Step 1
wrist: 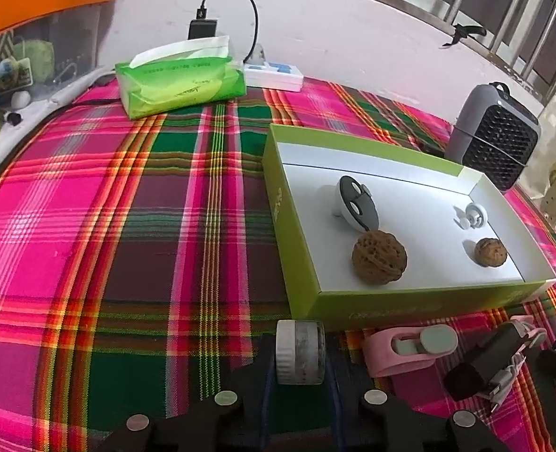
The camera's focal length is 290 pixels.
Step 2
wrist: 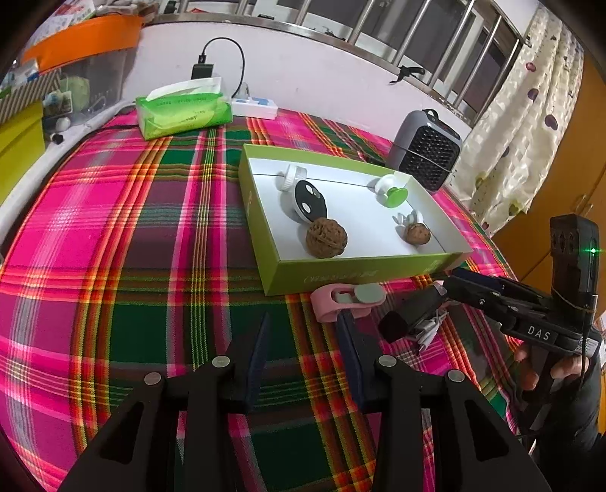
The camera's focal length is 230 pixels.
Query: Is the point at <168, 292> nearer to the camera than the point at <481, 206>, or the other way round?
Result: the point at <168, 292>
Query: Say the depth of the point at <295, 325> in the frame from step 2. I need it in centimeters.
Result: 14.1 centimetres
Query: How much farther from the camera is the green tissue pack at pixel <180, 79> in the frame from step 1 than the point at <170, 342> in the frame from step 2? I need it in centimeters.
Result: 16.4 centimetres
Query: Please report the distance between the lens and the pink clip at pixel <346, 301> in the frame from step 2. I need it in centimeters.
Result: 14.2 centimetres
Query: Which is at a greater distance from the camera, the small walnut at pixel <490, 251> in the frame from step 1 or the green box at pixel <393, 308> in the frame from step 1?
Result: the small walnut
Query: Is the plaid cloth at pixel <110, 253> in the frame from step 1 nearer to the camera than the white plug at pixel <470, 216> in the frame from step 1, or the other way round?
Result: the plaid cloth
